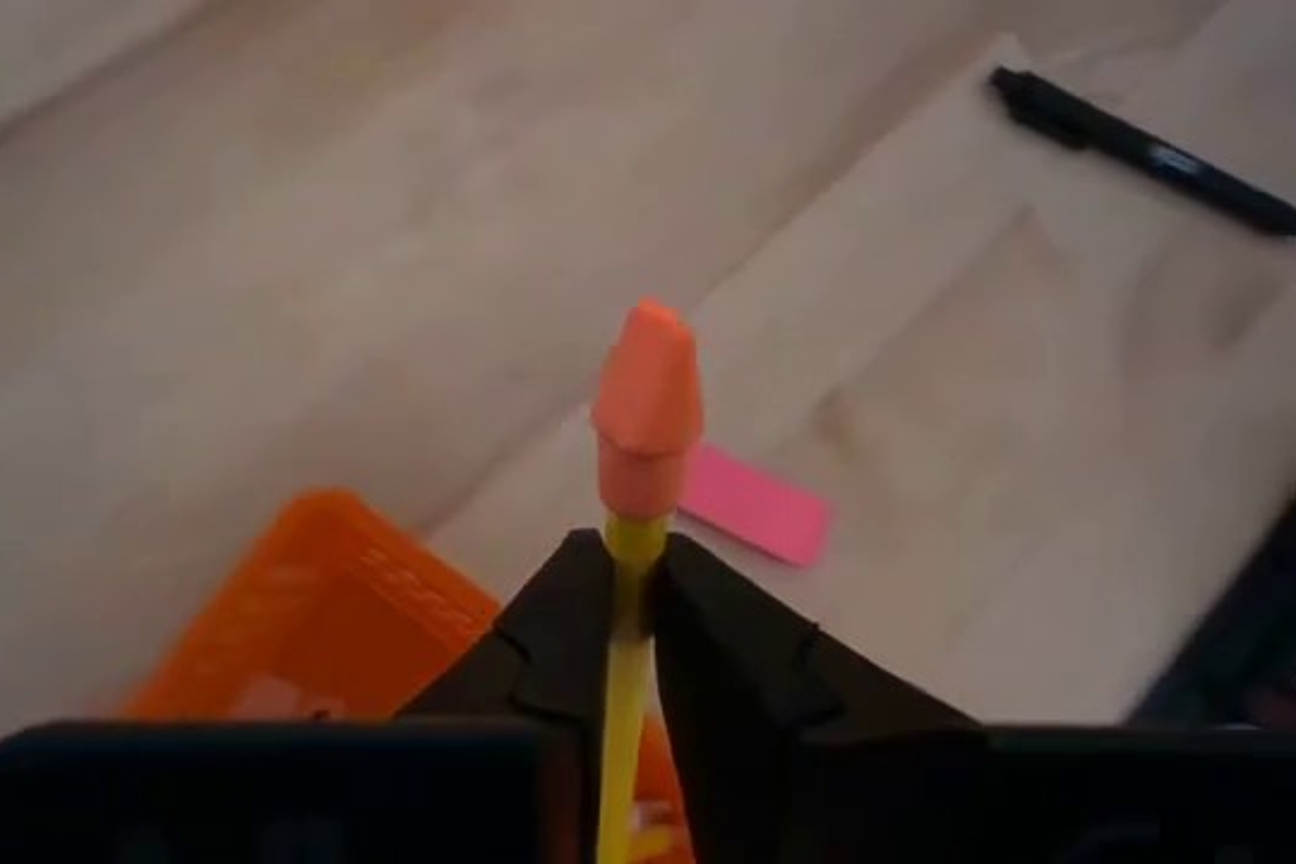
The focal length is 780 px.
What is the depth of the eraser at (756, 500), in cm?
24.4
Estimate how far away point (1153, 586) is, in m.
0.30
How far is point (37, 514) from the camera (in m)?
0.18
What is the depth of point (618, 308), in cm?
22.8
